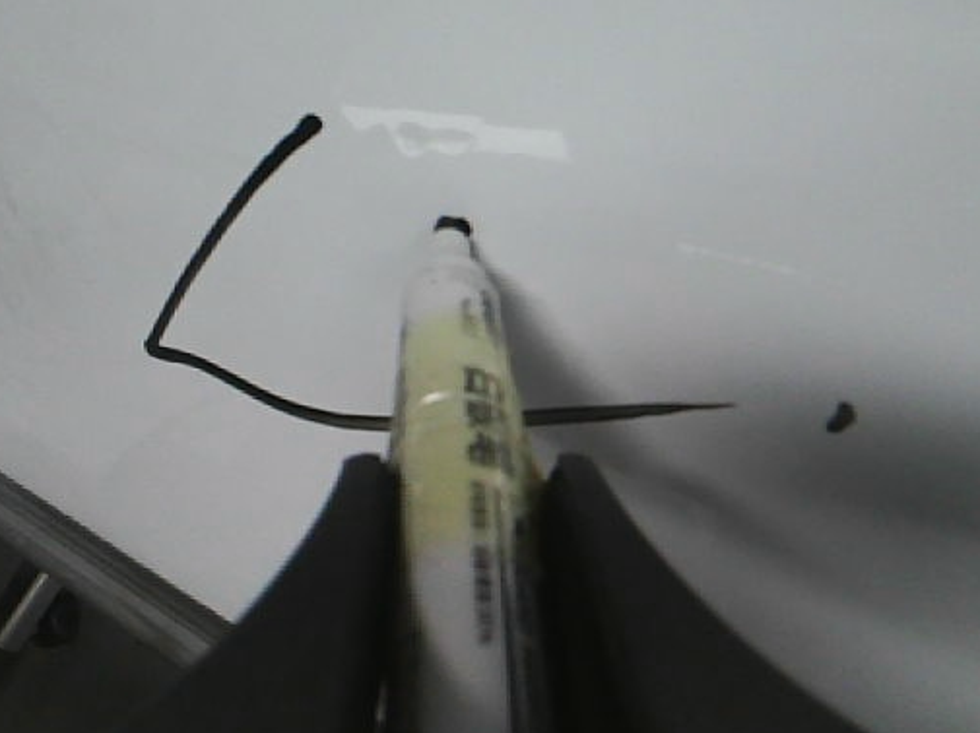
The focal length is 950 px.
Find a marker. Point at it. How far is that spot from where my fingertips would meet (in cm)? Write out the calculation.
Where the fingertips would meet: pixel (483, 530), depth ≈ 11.7 cm
Marker: pixel (466, 699), depth ≈ 8.2 cm
Forward = object depth - fingertip depth = 8.2 - 11.7 = -3.5 cm
Right of the fingertips ≈ -0.2 cm
Down from the fingertips ≈ 0.5 cm
Total distance = √(forward² + right² + down²) = √((-3.5)² + (-0.2)² + 0.5²) = 3.5 cm
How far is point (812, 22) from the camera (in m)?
0.127
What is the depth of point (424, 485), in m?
0.103
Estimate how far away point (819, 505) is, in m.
0.143
